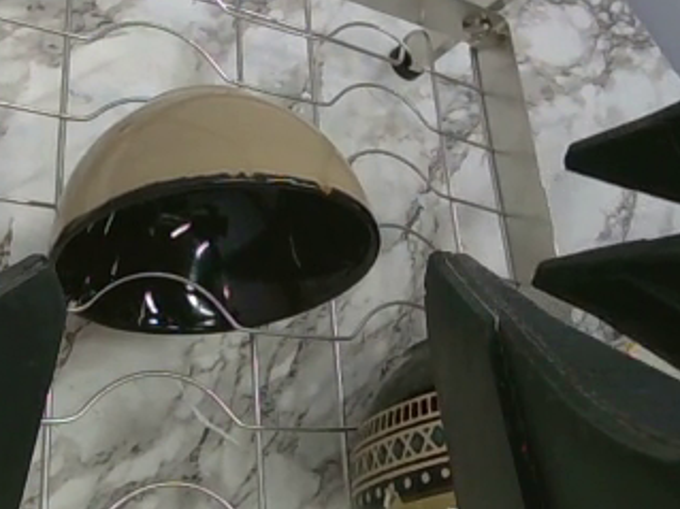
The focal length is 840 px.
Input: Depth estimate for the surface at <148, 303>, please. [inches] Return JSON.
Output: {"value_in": 12.1}
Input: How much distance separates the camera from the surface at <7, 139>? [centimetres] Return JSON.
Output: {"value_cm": 34.4}
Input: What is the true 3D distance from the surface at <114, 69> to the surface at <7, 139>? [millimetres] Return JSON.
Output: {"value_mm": 68}
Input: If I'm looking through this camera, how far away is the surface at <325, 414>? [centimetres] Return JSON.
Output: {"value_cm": 40.0}
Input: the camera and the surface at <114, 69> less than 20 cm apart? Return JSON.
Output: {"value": false}
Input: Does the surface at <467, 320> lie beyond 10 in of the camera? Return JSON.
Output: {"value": false}
